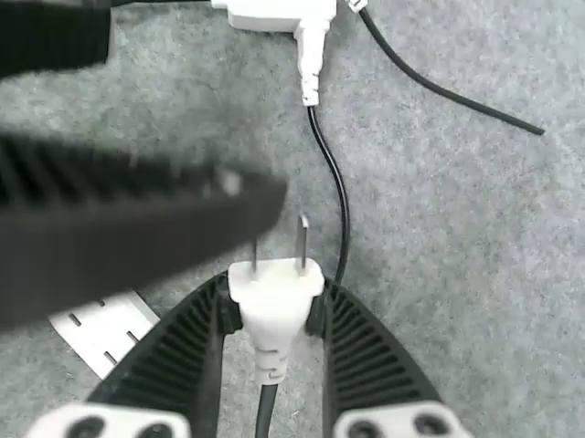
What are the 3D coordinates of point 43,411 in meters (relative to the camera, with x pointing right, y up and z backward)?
(-0.117, -0.087, -0.186)

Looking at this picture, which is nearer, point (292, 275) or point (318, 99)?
point (292, 275)

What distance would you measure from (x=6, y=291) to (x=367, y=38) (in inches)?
8.53

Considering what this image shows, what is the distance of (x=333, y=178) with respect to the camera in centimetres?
21.6

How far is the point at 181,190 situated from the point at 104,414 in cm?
4.3

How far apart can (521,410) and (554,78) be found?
0.196m

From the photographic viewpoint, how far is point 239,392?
0.669ft

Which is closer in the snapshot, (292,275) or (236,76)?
(292,275)

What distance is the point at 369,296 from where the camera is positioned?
219 millimetres

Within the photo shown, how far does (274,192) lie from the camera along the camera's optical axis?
7.1cm

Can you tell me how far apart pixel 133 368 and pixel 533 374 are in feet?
0.769

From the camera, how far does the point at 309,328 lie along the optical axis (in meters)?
0.113

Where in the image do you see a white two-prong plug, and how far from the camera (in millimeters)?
[272, 300], 105 millimeters

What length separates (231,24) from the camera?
202mm

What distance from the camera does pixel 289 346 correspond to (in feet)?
0.383

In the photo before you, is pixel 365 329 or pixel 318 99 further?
pixel 318 99

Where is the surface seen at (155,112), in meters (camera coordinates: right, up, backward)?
(-0.070, 0.051, -0.199)

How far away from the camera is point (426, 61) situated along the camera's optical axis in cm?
22.9
